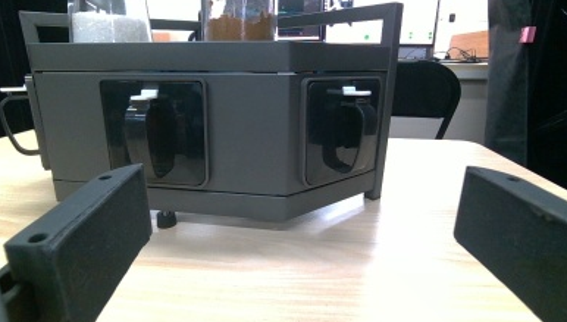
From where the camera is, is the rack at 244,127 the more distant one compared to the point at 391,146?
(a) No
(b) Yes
a
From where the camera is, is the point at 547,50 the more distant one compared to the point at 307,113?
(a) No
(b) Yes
b
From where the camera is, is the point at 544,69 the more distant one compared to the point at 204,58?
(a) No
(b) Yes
b
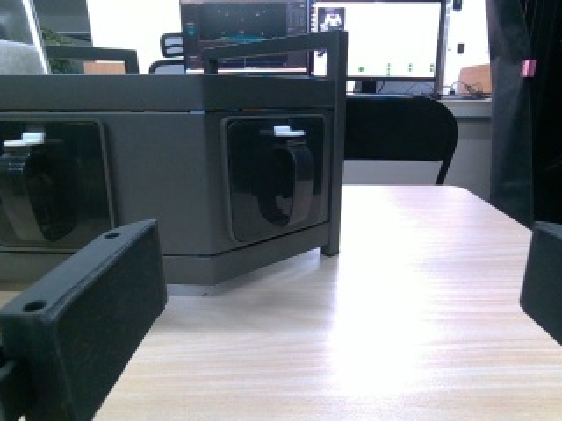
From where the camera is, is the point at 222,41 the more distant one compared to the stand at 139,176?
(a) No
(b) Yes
b
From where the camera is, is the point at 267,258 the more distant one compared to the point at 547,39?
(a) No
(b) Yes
a
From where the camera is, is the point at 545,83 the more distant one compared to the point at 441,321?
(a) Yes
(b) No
a
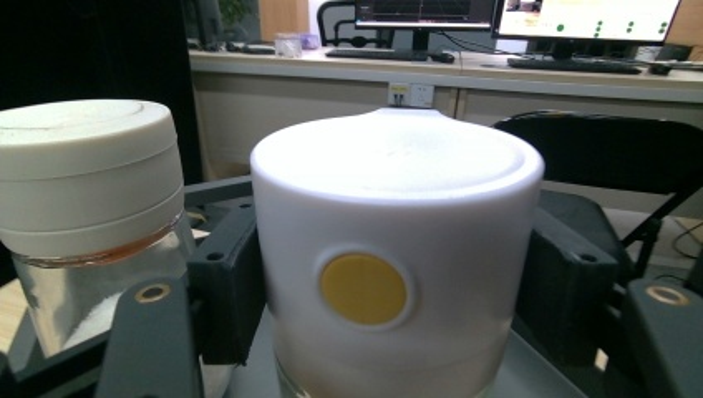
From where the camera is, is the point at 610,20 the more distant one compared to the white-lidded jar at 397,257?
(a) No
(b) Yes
b
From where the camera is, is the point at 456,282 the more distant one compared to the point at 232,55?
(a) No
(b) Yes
a
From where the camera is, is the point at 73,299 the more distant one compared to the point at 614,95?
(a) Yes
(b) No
b
